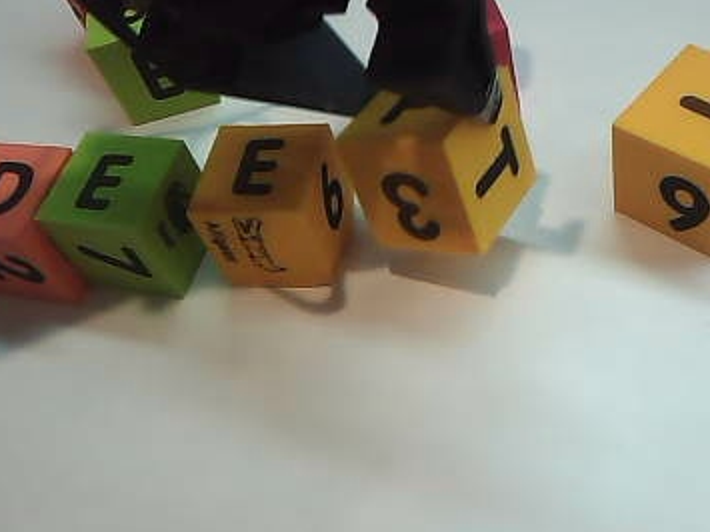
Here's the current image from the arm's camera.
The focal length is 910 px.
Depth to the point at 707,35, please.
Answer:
about 0.432 meters
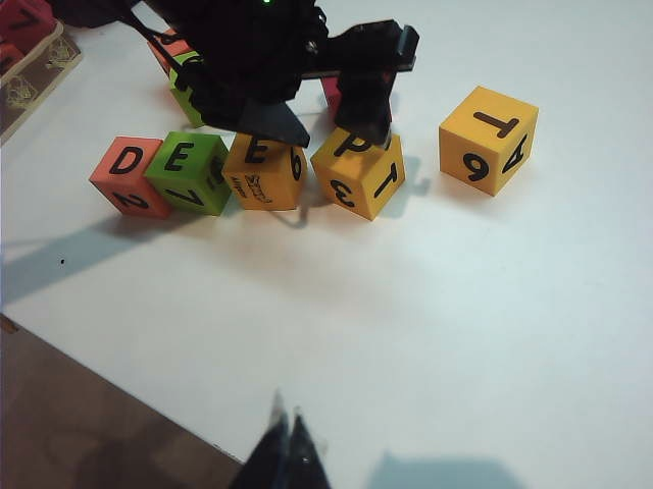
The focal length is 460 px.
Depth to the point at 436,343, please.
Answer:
about 0.309 meters
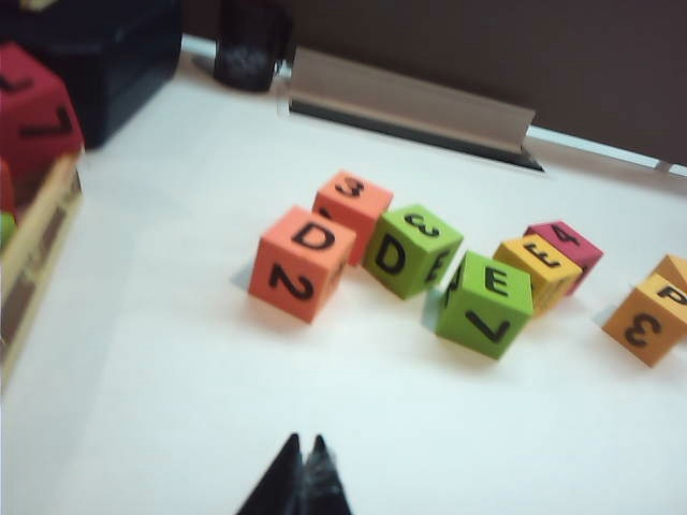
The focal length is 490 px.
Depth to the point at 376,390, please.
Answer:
about 0.302 meters
